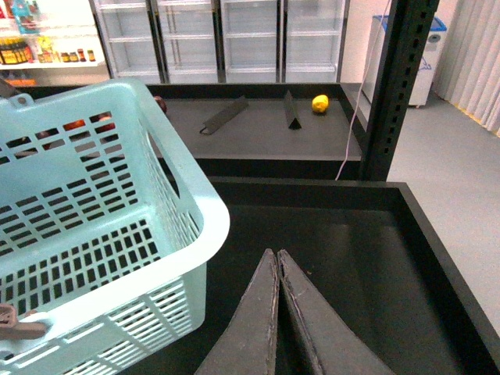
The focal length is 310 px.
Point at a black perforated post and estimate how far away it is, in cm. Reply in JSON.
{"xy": [410, 19], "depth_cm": 56.2}
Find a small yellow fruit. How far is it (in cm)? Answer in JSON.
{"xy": [320, 101], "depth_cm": 130.0}
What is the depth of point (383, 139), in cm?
70.8
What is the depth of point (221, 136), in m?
1.152
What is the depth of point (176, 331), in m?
0.299
